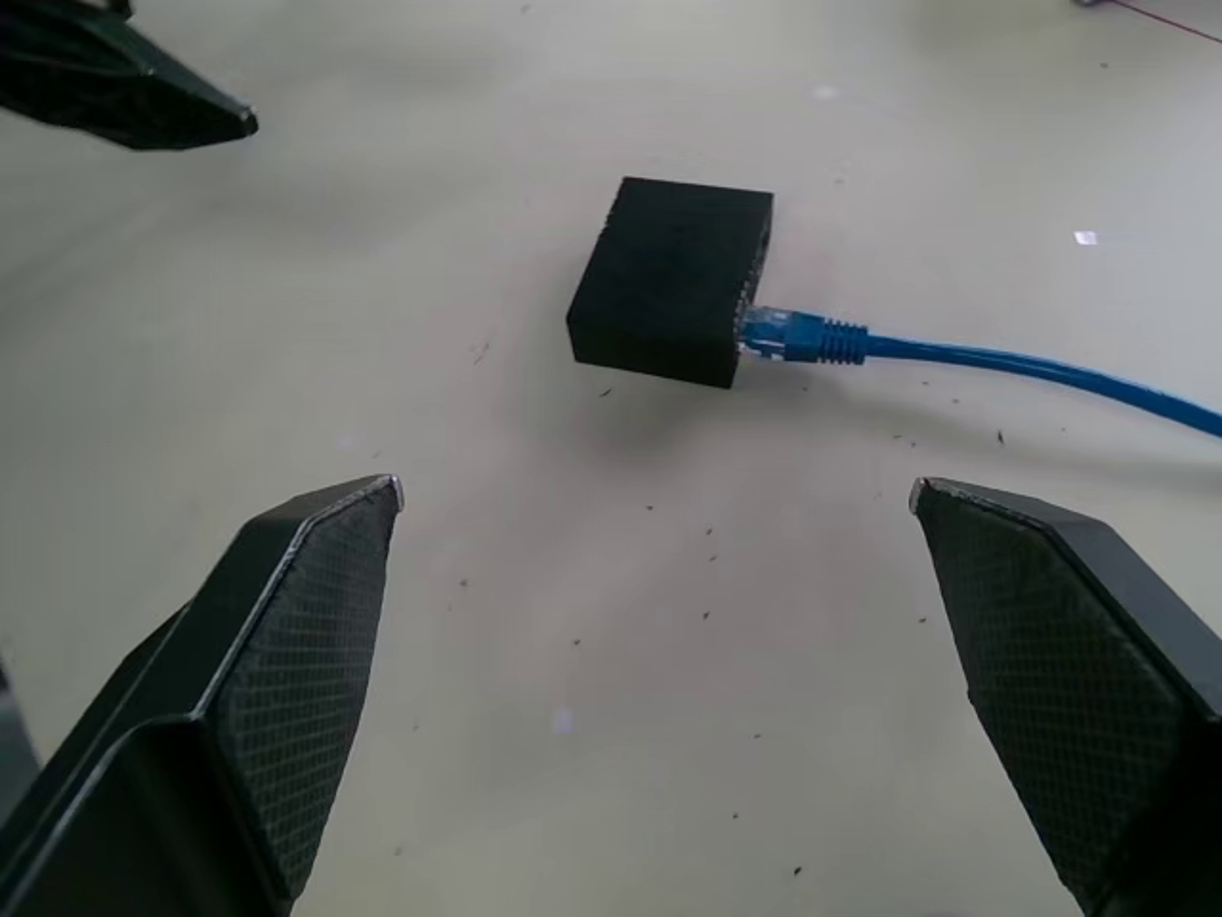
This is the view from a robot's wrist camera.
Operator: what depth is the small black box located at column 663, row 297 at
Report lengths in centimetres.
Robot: The camera is 19.0 centimetres from the small black box located at column 663, row 297.
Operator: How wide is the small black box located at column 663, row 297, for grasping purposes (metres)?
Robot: My estimate is 0.043 metres.
